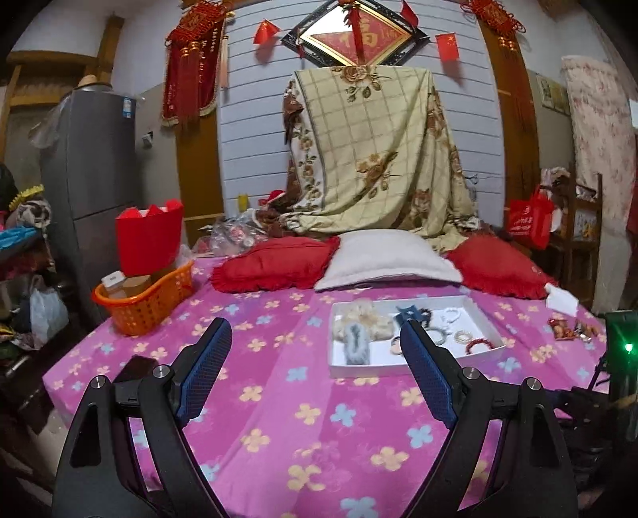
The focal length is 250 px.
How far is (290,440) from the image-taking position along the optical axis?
0.268 meters

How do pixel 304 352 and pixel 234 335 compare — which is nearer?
pixel 304 352

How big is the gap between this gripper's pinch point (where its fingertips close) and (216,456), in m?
0.283

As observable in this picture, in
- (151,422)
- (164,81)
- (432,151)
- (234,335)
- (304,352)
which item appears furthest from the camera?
(164,81)

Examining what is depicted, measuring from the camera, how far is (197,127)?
4.102 feet

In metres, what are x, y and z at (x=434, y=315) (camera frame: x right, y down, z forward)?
(0.280, 0.128, 0.521)

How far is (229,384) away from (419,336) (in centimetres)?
38.2

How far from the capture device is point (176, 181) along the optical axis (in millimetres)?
1420

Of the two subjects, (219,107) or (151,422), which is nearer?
(151,422)

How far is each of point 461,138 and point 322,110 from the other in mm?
824

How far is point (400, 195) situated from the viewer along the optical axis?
3.422ft

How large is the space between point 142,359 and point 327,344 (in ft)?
1.318

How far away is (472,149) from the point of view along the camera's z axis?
113.7cm

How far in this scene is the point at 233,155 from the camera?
4.395 ft

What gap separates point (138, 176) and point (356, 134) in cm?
157.9

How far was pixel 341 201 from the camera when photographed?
3.878 feet

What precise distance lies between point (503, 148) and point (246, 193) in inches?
64.50

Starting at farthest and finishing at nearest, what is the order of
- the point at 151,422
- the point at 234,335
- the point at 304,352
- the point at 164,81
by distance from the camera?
the point at 164,81
the point at 234,335
the point at 304,352
the point at 151,422

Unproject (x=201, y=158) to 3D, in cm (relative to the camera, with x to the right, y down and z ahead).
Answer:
(-71.0, -63.7, 132.9)

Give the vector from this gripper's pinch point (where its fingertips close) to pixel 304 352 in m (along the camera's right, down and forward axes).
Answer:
(-0.022, 0.142, 0.318)

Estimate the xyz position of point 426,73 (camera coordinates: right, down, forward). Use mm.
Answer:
(580, -978, 909)

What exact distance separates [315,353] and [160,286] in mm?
416

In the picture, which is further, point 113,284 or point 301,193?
point 301,193

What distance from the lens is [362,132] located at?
109.0 cm

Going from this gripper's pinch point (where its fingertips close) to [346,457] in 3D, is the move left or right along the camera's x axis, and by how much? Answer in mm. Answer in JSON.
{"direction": "right", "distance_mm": 39}

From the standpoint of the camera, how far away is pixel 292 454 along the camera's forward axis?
0.805ft

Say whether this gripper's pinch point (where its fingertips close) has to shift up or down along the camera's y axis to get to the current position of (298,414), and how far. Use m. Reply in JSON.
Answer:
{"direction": "down", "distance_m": 0.193}
